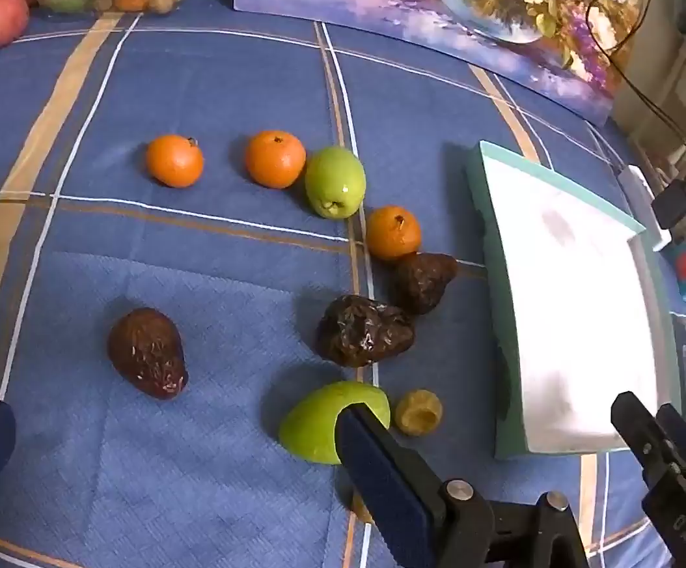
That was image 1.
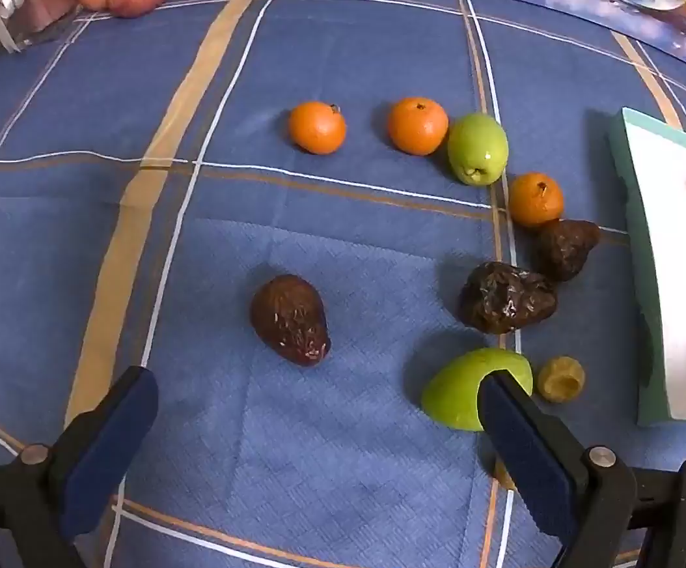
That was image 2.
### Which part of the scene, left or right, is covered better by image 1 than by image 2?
right

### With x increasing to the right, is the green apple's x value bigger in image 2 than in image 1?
yes

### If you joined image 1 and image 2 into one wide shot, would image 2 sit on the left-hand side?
yes

